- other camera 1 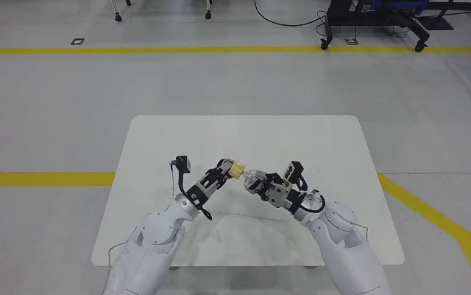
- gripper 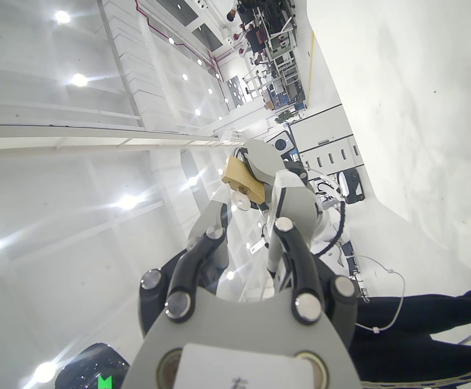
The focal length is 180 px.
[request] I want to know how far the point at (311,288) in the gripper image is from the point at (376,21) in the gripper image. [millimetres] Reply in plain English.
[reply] Around 391 mm.
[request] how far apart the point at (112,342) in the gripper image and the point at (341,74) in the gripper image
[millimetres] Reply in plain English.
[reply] It comes to 4161 mm.
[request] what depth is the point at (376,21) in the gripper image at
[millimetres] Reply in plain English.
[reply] Depth: 251 mm.
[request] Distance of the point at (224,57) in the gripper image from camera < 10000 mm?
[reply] yep
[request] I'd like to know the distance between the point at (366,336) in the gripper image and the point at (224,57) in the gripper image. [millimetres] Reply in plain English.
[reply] The distance is about 9632 mm.
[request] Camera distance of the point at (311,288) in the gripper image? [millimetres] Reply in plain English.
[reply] I'd estimate 70 mm.
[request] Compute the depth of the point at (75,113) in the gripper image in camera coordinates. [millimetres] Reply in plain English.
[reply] The point at (75,113) in the gripper image sits about 2888 mm away.
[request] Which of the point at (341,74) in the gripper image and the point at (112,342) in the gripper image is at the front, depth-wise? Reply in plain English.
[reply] The closer one is the point at (341,74) in the gripper image.
